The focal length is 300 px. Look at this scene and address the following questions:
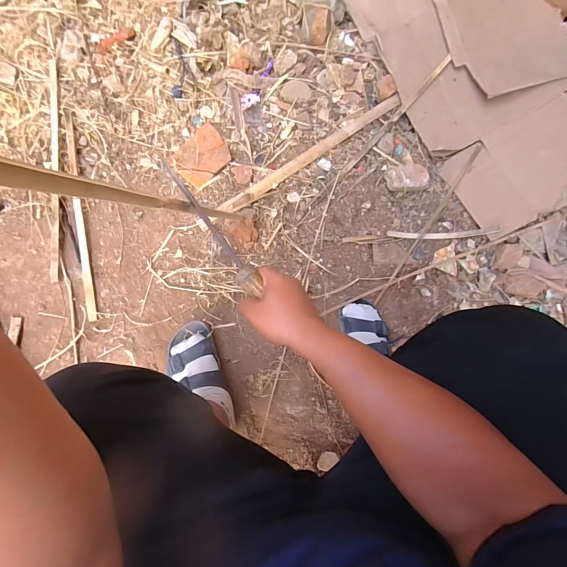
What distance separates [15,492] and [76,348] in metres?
0.624

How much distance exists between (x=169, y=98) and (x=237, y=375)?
746 mm

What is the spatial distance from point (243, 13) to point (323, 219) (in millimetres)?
622

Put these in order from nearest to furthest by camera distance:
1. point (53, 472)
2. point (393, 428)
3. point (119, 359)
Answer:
point (53, 472) < point (393, 428) < point (119, 359)

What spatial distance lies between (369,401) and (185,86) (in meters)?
0.886

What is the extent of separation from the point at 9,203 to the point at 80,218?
188 mm

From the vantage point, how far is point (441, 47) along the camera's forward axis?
2.750 feet

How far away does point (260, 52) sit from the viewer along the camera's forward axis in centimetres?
82.2

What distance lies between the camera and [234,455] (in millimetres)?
375

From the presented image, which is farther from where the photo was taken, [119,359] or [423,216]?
[423,216]

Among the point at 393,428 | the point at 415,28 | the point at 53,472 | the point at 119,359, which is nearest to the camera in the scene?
the point at 53,472

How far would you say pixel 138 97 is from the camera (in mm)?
815

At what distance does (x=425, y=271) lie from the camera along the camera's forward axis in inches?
30.14

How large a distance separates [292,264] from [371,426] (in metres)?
0.504

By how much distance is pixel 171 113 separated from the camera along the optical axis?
2.695 ft

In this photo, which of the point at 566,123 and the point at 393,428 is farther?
the point at 566,123

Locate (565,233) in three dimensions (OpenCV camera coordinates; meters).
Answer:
(0.710, -0.126, 0.766)

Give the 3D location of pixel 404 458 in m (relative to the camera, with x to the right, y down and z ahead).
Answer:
(0.111, 0.161, 0.280)

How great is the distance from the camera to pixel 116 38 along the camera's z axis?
32.39 inches

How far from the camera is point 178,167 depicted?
0.795 metres

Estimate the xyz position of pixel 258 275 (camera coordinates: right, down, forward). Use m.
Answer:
(-0.033, -0.010, 0.401)

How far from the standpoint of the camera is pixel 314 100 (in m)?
0.834

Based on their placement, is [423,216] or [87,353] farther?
[423,216]
